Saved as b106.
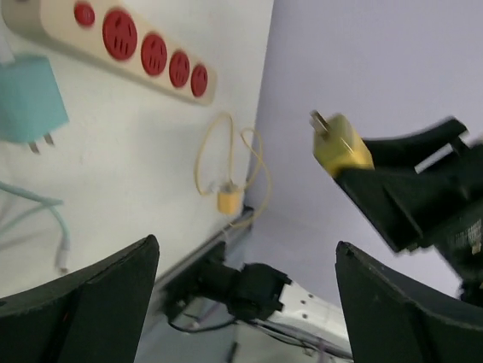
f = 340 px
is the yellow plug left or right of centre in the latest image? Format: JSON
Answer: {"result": "right"}
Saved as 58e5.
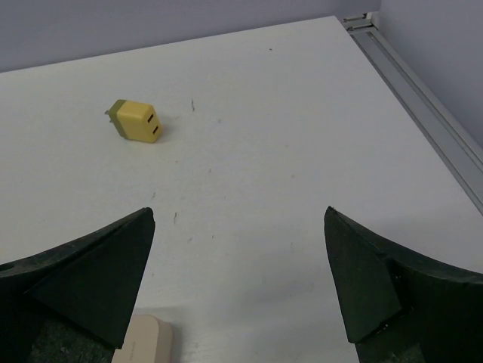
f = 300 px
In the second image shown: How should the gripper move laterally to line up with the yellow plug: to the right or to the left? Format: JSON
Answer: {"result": "left"}
